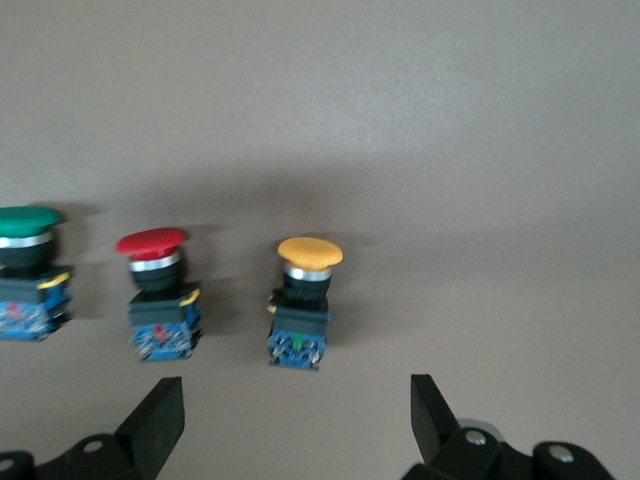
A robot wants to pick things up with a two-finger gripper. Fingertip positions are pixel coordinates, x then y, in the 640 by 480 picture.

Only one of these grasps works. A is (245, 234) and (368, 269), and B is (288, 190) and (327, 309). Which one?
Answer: A

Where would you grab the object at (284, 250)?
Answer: [[256, 290], [343, 303]]

